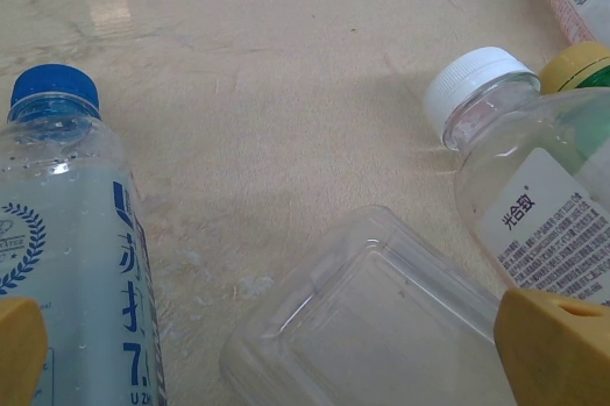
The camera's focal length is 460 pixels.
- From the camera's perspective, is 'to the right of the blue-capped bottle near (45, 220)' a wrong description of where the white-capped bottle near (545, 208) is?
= no
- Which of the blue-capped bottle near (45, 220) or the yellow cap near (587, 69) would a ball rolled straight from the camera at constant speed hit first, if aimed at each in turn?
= the blue-capped bottle
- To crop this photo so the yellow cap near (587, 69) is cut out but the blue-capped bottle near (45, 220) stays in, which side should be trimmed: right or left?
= right
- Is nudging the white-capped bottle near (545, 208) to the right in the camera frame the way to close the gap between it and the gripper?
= no
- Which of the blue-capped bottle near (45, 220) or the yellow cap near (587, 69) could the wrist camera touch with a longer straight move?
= the yellow cap
